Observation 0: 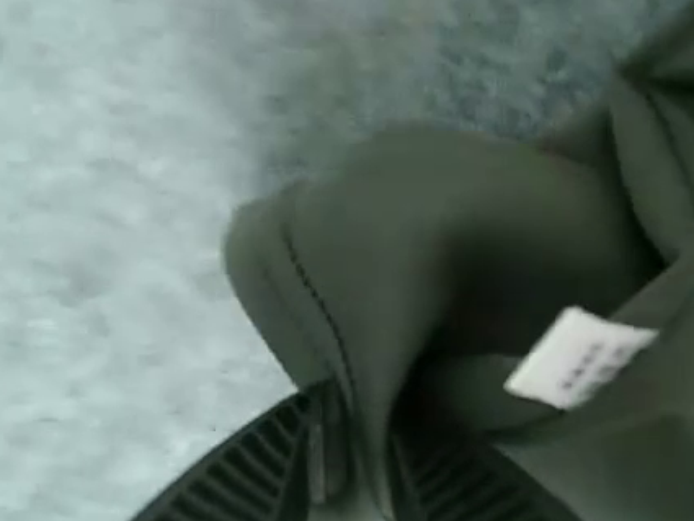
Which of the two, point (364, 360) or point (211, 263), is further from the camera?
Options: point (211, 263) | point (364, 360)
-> point (211, 263)
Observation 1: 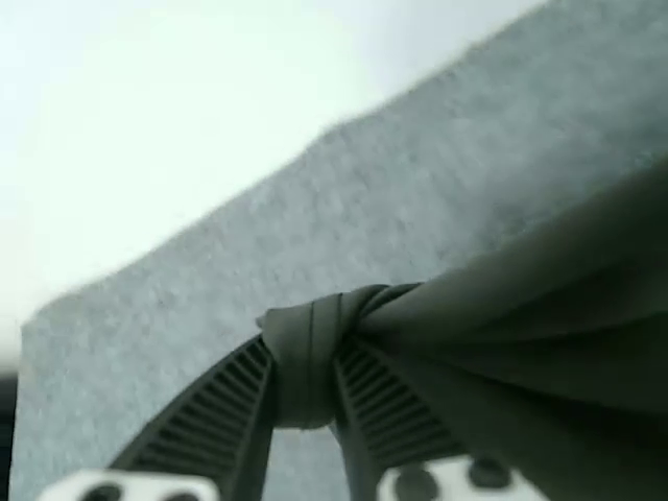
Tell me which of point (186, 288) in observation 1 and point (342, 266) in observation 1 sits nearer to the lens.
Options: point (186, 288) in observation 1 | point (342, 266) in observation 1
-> point (342, 266) in observation 1
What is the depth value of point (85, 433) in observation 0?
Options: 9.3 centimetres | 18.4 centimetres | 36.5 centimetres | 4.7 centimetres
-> 18.4 centimetres
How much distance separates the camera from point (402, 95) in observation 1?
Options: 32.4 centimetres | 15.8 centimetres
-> 32.4 centimetres
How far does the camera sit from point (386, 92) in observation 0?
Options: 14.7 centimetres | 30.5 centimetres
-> 14.7 centimetres
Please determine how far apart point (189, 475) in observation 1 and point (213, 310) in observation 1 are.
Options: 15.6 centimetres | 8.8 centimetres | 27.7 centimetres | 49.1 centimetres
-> 27.7 centimetres
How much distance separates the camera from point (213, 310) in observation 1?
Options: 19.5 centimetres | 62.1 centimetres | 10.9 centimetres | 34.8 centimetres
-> 34.8 centimetres
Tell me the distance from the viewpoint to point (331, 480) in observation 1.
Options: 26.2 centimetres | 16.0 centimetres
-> 26.2 centimetres
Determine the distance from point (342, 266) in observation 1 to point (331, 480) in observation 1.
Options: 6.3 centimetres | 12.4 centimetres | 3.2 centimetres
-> 12.4 centimetres
